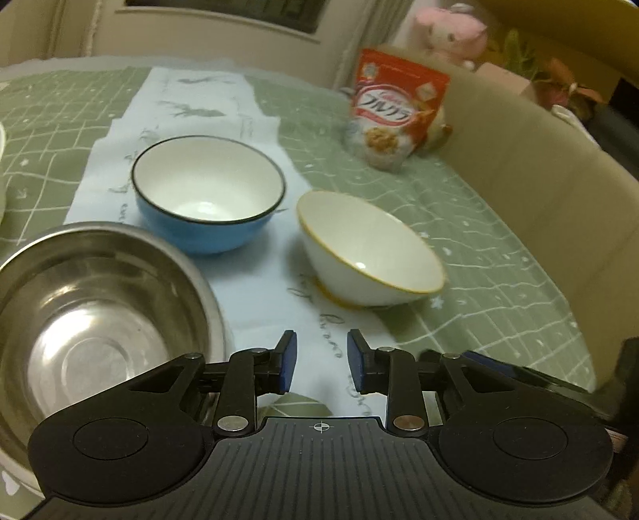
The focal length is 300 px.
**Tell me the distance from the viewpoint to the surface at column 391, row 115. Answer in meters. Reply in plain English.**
The estimated depth of the surface at column 391, row 115 from the camera is 0.553 m.

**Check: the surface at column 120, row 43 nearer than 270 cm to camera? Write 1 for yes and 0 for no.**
1

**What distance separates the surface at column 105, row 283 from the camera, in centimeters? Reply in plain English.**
The surface at column 105, row 283 lies at roughly 17.0 cm from the camera.

